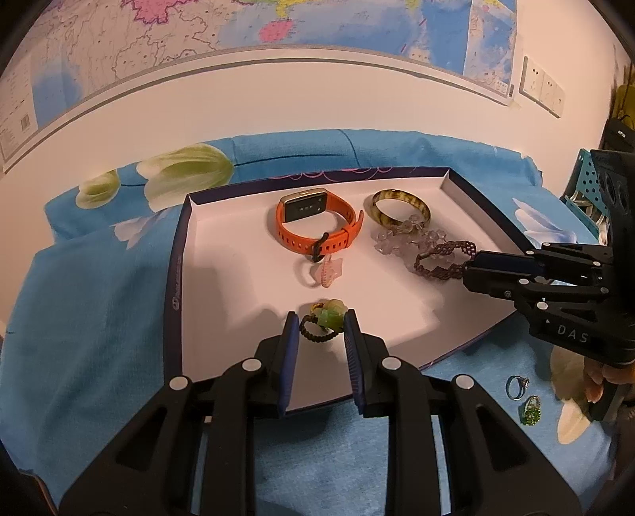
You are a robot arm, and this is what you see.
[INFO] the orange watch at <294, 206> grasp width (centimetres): 7
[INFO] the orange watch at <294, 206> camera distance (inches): 8
